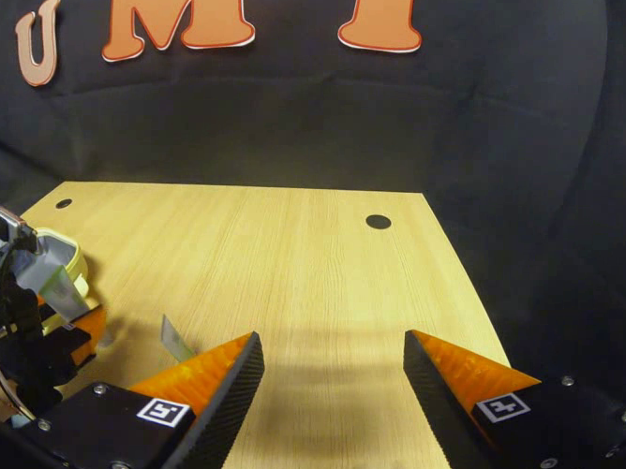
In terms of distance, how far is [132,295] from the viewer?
42.8 cm

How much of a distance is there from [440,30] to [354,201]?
480 mm

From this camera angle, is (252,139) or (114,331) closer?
(114,331)

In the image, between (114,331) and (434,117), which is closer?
(114,331)

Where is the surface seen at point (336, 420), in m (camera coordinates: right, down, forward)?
(0.025, 0.249, 0.288)

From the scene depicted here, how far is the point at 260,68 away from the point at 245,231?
36.9cm

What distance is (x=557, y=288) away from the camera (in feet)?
1.966

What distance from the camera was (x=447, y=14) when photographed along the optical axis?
1.253ft

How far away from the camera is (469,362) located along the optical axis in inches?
4.30

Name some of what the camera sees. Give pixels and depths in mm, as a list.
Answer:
- table [287,263]: 524 mm
- suitcase [66,249]: 421 mm

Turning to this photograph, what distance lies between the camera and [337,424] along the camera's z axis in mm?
284

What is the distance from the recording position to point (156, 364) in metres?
0.331

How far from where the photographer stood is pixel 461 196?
2.332 feet

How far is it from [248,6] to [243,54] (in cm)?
11.6

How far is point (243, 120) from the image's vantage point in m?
0.588

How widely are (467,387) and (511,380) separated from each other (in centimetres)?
1.9

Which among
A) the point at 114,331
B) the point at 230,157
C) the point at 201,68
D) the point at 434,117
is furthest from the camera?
the point at 230,157

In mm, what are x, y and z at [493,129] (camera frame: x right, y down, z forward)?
(418, -266, 566)
